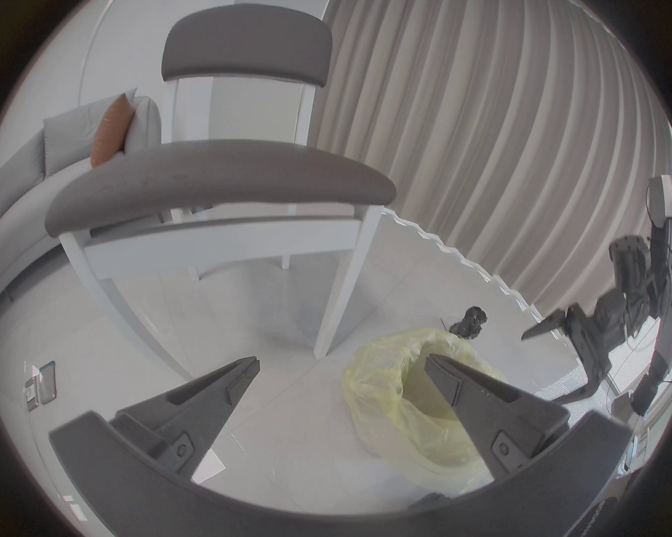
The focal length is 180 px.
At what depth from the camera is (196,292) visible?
0.508m

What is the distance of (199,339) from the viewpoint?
1.320ft

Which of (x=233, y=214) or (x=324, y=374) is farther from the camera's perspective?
(x=233, y=214)

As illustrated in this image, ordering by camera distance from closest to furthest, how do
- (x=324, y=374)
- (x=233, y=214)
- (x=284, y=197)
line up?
(x=284, y=197)
(x=324, y=374)
(x=233, y=214)

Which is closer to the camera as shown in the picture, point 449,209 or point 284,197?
point 284,197

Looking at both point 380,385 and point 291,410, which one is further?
point 291,410

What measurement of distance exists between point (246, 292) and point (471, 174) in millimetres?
1456

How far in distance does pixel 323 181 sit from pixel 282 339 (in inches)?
17.59

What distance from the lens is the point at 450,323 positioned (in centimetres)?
66.1

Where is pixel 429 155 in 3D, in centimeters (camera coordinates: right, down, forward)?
(65.7, -79.7, 106.4)

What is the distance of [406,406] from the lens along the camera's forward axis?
18.8cm

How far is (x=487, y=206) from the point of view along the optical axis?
0.958 m

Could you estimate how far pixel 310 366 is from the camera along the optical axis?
0.434 metres

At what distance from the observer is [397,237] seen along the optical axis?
1.161 m

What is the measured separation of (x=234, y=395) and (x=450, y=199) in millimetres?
1476

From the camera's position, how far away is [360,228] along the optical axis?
225 millimetres

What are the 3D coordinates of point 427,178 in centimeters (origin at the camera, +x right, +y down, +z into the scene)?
(67.2, -66.1, 116.8)

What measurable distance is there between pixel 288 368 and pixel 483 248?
138.2cm

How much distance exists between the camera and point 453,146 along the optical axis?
973 millimetres

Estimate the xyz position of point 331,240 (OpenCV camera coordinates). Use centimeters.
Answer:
(-0.5, -3.3, 21.6)

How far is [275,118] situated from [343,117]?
27.19 inches

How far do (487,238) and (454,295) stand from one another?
0.587 m

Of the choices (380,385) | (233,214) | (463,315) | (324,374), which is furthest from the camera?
(233,214)
